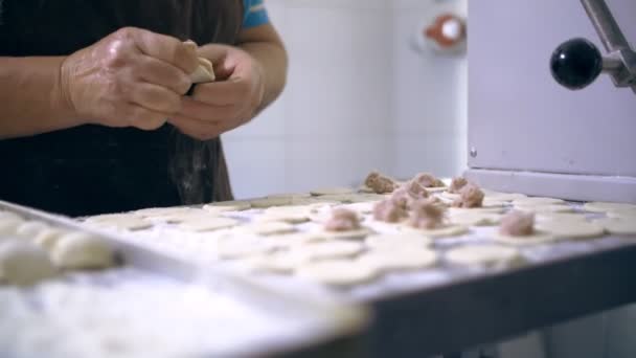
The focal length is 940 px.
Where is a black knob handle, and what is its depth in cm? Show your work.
Pixel: (576, 63)
Edge pixels: (552, 75), (599, 51)
Span in pixels = sqrt((599 - 552)^2 + (75 - 51)^2) = 53 px
Actual span: about 4.9 cm
Depth = focal length * actual span / span in pixels = 940 * 4.9 / 53 = 86.9 cm
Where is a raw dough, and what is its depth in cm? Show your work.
Pixel: (337, 272)
Edge pixels: (296, 271), (377, 273)
Span in pixels = sqrt((377 - 296)^2 + (273 - 271)^2) = 81 px
Actual span: about 5.9 cm
Depth = focal length * actual span / span in pixels = 940 * 5.9 / 81 = 68.5 cm
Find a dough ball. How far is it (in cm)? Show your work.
Pixel: (83, 252)
Edge pixels: (53, 249), (114, 254)
Span in pixels = sqrt((114 - 53)^2 + (254 - 249)^2) = 61 px
Actual span: about 4.6 cm
Depth = focal length * actual span / span in pixels = 940 * 4.6 / 61 = 70.9 cm
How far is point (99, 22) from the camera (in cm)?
123.1
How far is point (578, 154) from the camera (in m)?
1.052
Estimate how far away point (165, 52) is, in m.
0.989
